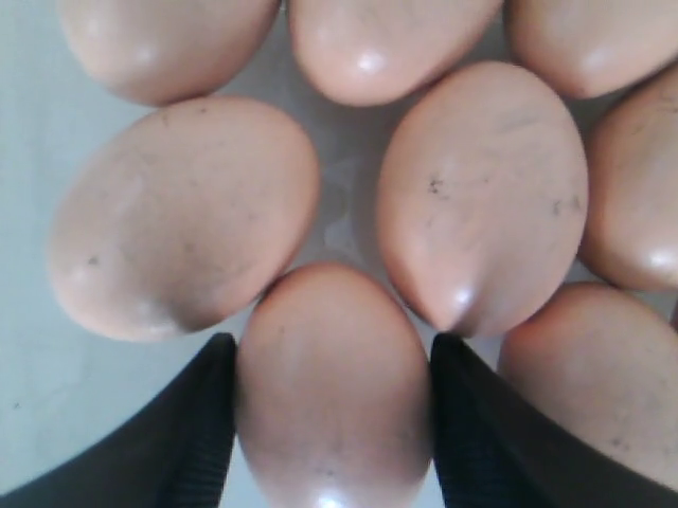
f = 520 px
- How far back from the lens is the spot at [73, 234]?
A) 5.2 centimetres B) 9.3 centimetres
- B
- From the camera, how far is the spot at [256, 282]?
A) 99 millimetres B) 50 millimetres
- A
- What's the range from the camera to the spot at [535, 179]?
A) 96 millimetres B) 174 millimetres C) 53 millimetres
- A
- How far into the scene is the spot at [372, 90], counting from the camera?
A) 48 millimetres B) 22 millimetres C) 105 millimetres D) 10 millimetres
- C
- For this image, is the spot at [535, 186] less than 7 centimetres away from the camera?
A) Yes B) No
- B
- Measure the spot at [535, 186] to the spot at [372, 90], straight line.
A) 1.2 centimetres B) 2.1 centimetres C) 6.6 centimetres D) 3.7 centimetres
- D
